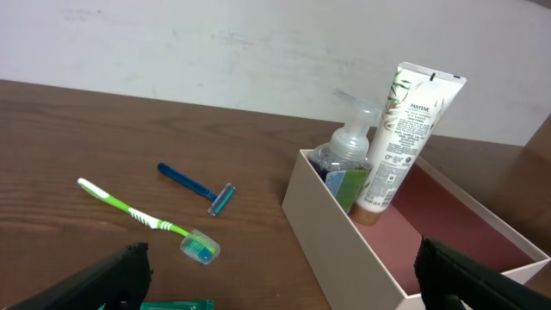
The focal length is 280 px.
[request] Which side of the blue handle would I tap, left or right as seen in the image, to move it farther from the tube?
1. right
2. left
[reply] 1
[request] After a 90-degree counterclockwise rotation of the image, is the blue handle positioned below or above the tube?
1. above
2. below
[reply] 2
